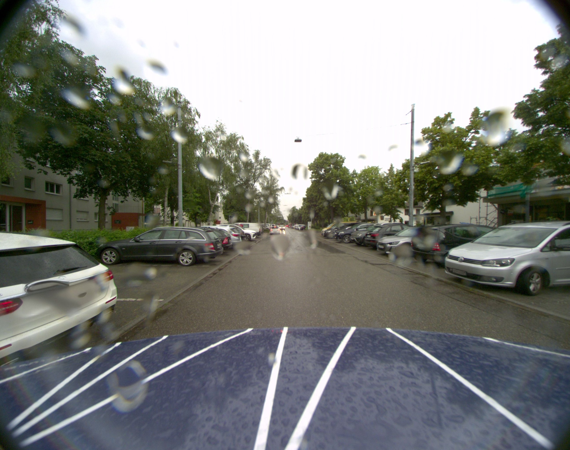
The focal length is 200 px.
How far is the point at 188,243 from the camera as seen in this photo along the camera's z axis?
756cm

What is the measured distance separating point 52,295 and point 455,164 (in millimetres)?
20998

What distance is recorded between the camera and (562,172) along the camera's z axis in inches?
438

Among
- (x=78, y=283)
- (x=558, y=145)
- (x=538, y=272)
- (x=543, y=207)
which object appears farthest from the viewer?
(x=543, y=207)

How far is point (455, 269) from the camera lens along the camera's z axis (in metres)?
5.36

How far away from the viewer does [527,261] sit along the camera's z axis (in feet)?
14.6

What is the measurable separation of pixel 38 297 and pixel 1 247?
1.29 metres

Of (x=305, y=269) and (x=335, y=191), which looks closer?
(x=305, y=269)

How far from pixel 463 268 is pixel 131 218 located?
38.3m

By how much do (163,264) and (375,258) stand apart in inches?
397

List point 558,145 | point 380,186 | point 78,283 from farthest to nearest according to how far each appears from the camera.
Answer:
point 380,186
point 558,145
point 78,283

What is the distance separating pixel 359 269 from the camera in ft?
25.6

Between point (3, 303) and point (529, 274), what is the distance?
834 centimetres

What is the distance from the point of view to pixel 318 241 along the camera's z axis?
2063 centimetres

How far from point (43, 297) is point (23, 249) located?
3.44 ft

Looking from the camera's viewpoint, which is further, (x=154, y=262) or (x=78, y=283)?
(x=154, y=262)

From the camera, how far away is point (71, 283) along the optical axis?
94.0 inches

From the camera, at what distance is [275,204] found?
127 feet

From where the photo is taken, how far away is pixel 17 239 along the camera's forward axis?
6020 mm

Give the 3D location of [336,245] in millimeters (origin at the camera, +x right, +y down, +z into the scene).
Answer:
(4338, 1523, 17162)

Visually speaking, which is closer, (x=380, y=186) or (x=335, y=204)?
(x=380, y=186)

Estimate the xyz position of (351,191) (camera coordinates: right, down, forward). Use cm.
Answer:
(1015, -561, 3117)

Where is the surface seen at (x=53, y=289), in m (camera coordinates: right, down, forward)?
(-2.60, 0.69, 2.23)
